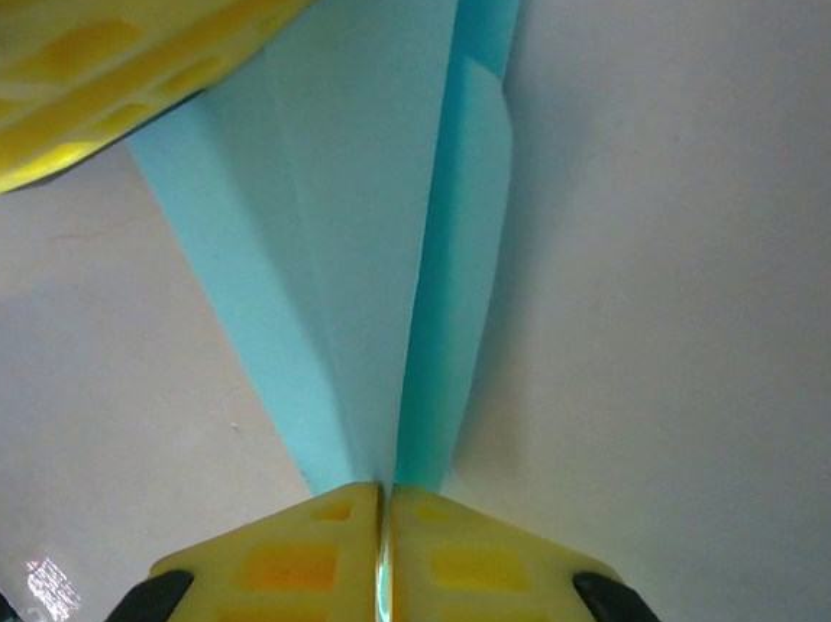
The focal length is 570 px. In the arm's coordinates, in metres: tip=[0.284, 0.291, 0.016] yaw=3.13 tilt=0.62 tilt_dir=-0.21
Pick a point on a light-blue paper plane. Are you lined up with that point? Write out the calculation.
Light-blue paper plane: at (329, 184)
Spot straight below the gripper: (398, 496)
Gap right in the image ≈ -0.012 m
Gap up in the image ≈ 0.052 m
Image right, in the arm's axes = (cos(yaw), sin(yaw)) = (cos(3.13), sin(3.13)) = (-1.000, 0.012)
Image up, in the arm's axes = (-sin(yaw), cos(yaw)) = (-0.012, -1.000)
Move = gap right × image right + gap up × image up = -0.012 × (-1.000, 0.012) + 0.052 × (-0.012, -1.000) = (0.011, -0.052) m
Target = tip + move = (0.284, 0.291) + (0.011, -0.052) = (0.295, 0.239) m
Distance to move = √(0.011² + (-0.052)²) = 0.053 m
Lined up (within 0.02 m)? 0.053 ≥ 0.02, so no
